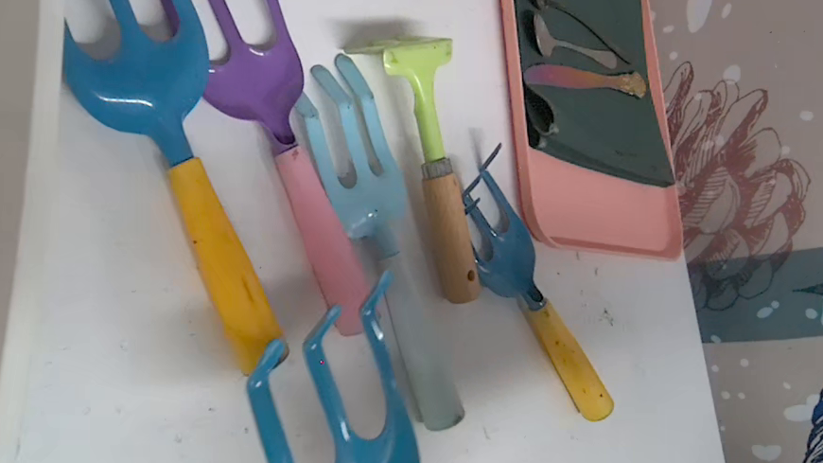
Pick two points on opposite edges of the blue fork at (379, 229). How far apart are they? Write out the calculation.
Physical size ≈ 21.4 cm
Opposite edges: (320, 65), (451, 426)
Size in pixels = √((451 − 320)² + (426 − 65)²) = 384 px
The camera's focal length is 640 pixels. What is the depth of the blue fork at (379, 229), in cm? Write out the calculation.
Depth = focal length × physical size ÷ size in pixels = 640 × 21.4 ÷ 384 = 35.7 cm
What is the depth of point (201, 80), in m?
0.311
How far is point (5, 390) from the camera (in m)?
0.179
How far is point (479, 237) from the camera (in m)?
0.455
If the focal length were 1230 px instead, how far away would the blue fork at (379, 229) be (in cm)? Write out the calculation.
Depth = focal length × physical size ÷ size in pixels = 1230 × 21.4 ÷ 384 = 68.5 cm
